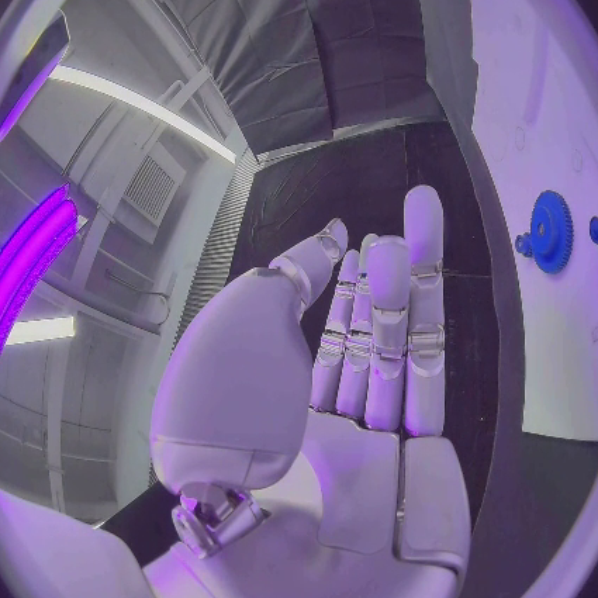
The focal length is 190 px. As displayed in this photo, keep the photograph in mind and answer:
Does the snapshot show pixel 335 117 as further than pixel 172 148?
No

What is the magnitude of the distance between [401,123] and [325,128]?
49.6 centimetres

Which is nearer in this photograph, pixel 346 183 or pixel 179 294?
pixel 346 183

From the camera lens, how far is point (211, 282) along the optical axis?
1.335m

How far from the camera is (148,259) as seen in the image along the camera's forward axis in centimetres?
151.6

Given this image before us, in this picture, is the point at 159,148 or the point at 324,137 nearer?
the point at 324,137

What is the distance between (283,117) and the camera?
107.7 centimetres

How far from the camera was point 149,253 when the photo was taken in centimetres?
152.6

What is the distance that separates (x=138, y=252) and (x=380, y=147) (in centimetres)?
212.0

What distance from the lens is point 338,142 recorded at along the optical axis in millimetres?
1122

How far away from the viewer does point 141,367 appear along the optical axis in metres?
1.253

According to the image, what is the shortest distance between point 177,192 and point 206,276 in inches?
40.21

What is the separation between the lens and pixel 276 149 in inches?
55.08

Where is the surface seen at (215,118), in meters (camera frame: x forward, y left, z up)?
(2.034, 1.126, 1.963)

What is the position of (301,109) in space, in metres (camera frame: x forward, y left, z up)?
(1.004, -0.018, 0.975)

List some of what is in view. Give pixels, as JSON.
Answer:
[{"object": "gear", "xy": [550, 231]}]

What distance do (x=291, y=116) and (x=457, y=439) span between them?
1.633 metres

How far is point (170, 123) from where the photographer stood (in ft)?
3.351
